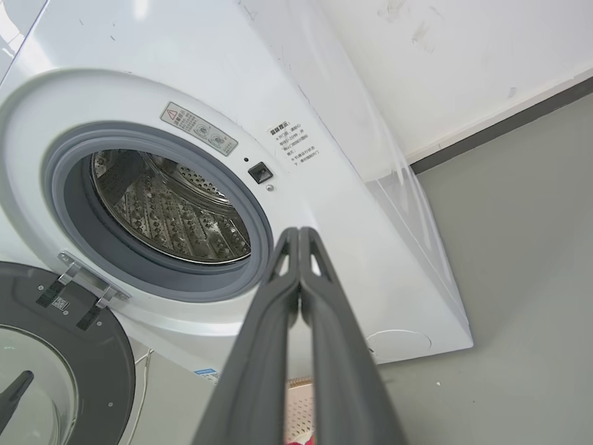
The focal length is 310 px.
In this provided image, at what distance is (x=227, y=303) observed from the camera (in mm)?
547

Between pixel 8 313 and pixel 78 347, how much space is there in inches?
4.65

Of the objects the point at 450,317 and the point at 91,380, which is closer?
the point at 450,317

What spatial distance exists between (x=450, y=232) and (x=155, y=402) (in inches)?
41.04

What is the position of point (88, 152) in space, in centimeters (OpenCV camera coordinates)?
(-25.6, -8.7, 36.5)

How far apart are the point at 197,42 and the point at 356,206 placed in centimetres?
22.2

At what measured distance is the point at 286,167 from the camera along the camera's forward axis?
320mm

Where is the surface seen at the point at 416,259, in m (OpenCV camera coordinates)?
(0.156, 0.047, 0.395)

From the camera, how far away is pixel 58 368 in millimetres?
492

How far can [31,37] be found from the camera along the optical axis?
26.6cm

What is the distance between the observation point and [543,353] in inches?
18.23

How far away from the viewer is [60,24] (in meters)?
0.26

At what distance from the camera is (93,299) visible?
21.13 inches

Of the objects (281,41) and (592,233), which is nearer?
(281,41)

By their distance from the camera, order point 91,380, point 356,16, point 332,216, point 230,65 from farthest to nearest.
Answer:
point 356,16 → point 91,380 → point 332,216 → point 230,65

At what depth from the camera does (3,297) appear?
0.45 m

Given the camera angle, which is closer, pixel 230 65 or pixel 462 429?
pixel 230 65

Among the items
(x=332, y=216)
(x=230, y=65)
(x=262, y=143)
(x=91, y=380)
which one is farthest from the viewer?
(x=91, y=380)

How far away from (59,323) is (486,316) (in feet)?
2.46

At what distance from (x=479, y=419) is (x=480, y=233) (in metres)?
0.38

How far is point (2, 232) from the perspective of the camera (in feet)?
1.55

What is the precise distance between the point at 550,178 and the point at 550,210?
0.317 feet

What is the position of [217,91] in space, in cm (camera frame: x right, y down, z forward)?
(-7.3, -12.1, 27.5)
